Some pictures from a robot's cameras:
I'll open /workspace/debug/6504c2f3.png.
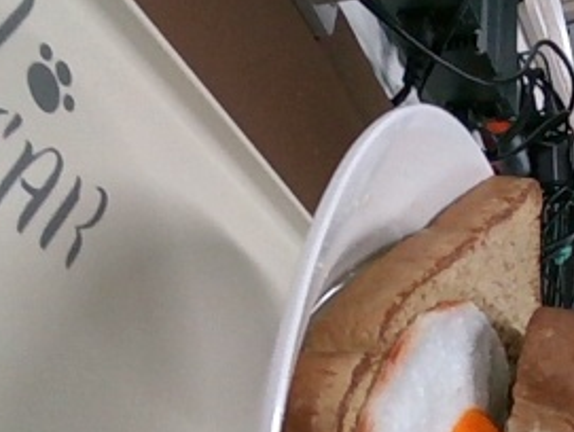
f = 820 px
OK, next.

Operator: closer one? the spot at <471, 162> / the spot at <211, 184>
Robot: Should be the spot at <471, 162>.
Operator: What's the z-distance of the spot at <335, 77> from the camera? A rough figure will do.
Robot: I'd say 445 millimetres.
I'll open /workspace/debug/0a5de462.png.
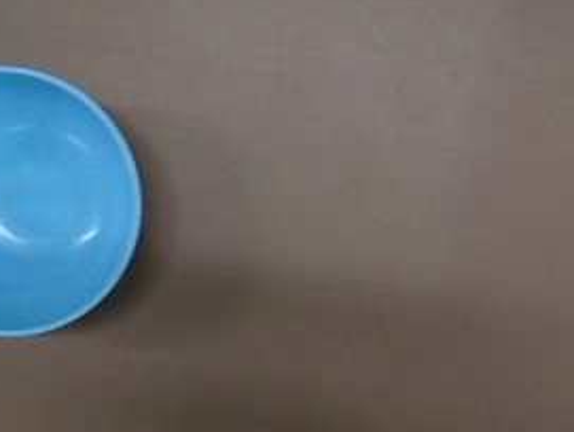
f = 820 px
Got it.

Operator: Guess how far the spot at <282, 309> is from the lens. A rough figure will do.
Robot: 466 millimetres or so.
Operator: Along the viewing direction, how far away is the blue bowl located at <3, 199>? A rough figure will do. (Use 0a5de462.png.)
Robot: It's roughly 451 millimetres from the lens.
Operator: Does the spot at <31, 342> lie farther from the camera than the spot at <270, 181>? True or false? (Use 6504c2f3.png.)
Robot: False.
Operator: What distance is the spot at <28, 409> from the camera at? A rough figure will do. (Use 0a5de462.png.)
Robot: Roughly 472 millimetres.
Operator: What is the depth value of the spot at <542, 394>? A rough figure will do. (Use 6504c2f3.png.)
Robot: Roughly 206 millimetres from the viewpoint.
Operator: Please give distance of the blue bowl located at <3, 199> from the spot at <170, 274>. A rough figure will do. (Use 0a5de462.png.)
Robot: approx 99 millimetres
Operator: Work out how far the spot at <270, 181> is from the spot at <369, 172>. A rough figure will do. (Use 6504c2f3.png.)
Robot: It comes to 140 millimetres.
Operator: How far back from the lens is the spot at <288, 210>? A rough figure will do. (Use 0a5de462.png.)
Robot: About 461 millimetres from the camera.
